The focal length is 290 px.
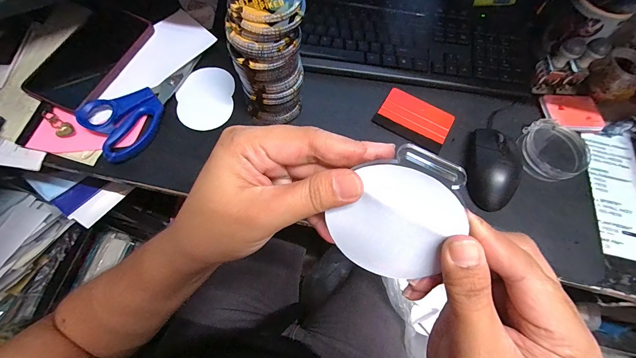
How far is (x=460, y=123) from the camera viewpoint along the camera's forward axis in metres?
0.416

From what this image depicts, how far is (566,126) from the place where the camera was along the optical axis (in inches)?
16.09

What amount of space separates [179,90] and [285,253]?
1.240ft

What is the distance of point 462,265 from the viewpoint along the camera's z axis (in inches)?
5.55

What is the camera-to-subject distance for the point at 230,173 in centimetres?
15.2

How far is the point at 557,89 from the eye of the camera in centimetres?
45.0

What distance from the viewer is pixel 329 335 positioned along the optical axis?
0.468 metres

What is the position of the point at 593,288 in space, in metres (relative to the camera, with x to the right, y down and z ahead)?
(0.321, 0.128, 0.338)

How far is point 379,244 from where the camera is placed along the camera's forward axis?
16.6 cm

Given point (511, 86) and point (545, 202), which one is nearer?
point (545, 202)

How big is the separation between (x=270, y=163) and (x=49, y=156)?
379 millimetres

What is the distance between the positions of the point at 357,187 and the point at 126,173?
0.347 metres

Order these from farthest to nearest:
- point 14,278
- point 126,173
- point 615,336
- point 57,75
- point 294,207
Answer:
point 615,336
point 14,278
point 57,75
point 126,173
point 294,207

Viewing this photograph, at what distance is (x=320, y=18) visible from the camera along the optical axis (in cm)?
44.7

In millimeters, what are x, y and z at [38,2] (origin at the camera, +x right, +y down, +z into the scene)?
(-349, -220, 362)

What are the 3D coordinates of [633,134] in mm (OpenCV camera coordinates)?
(463, -66, 426)

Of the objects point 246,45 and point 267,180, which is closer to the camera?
point 267,180

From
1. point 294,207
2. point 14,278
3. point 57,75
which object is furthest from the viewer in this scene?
point 14,278

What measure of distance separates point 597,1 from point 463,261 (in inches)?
20.20

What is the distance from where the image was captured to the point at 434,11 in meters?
0.460

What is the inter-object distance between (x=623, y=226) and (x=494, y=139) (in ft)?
0.634

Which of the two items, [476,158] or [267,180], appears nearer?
[267,180]

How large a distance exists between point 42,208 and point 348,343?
22.84 inches
